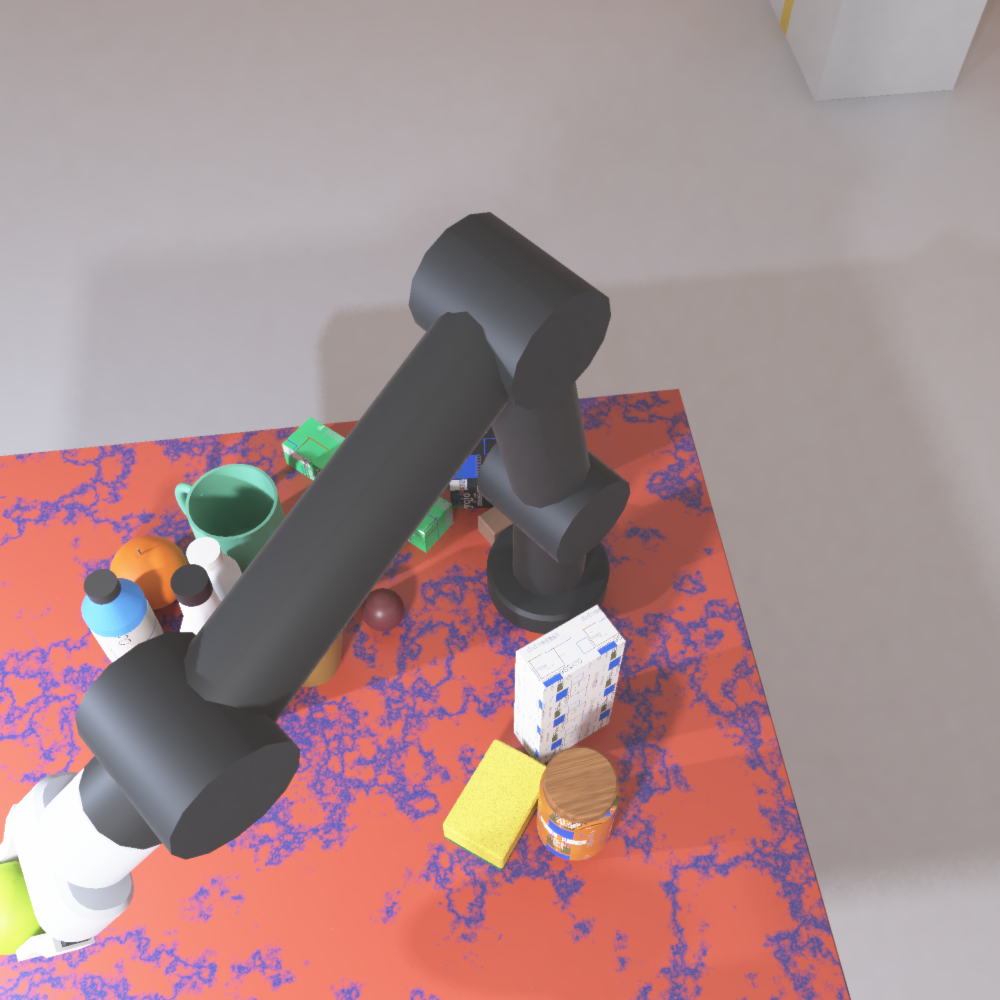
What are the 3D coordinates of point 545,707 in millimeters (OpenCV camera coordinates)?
(38, 173, 934)

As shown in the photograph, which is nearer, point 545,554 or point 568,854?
point 568,854

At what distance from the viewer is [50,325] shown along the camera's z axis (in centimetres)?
229.0

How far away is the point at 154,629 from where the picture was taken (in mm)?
1074

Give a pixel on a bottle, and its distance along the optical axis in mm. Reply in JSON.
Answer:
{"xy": [117, 613], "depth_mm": 1019}

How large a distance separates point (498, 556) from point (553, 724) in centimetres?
21.2

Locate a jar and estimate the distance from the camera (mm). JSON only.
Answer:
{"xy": [577, 803], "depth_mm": 908}

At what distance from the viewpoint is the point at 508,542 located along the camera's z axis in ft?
3.740

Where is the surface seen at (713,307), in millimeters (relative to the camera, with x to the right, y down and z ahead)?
(442, -399, 2318)

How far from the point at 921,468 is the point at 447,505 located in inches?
49.22

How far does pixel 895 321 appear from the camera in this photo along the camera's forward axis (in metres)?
2.295

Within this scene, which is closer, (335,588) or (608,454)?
(335,588)

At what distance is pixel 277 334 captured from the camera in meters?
2.276

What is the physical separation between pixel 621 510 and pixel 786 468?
114.5 centimetres

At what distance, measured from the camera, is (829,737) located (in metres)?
1.788

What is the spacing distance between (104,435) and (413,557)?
3.873 ft

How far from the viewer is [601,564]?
1.125 metres

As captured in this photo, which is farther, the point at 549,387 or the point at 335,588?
the point at 549,387

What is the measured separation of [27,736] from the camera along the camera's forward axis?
41.71 inches
